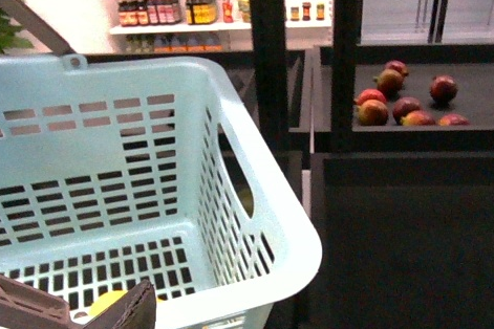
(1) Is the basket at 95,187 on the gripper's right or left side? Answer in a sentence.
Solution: Measured against the claw, the basket at 95,187 lies left.
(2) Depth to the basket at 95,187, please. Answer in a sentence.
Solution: Seen from the camera, the basket at 95,187 lies at a depth of 43.1 cm.
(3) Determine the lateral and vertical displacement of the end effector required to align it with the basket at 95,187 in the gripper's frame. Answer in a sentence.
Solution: To line the gripper up with the basket at 95,187 in its own frame, it should move 21.3 cm left and 13.0 cm down.
